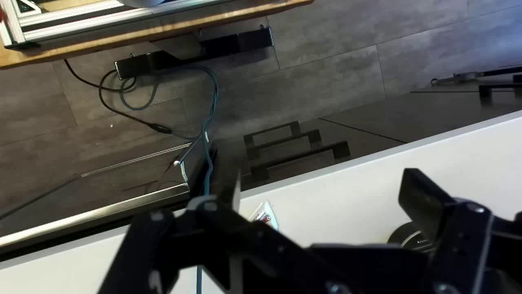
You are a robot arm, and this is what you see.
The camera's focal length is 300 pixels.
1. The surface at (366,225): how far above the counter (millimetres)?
Its height is 0 mm.
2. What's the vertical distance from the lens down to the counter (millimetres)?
It's 504 mm up.
